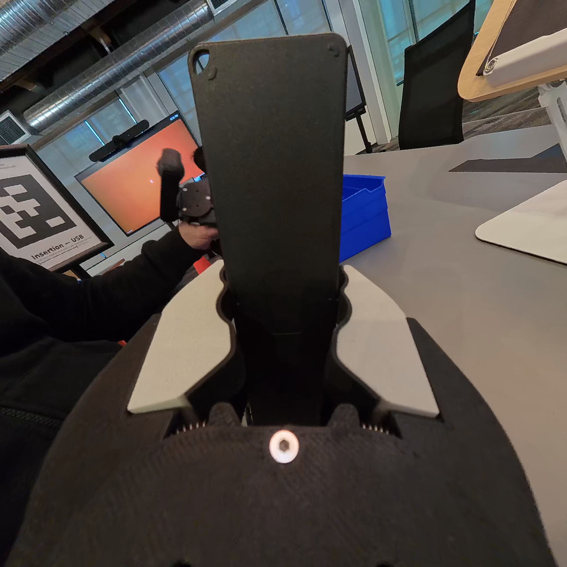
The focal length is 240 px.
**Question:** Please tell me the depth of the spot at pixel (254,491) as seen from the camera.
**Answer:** 4.3 cm

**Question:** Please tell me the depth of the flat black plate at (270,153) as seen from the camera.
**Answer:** 8.0 cm

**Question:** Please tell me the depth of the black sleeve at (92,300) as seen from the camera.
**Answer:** 42.4 cm

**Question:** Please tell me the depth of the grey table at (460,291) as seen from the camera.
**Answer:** 25.9 cm

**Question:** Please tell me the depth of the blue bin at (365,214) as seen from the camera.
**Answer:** 39.1 cm

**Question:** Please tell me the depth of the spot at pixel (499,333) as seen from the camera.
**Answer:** 20.6 cm

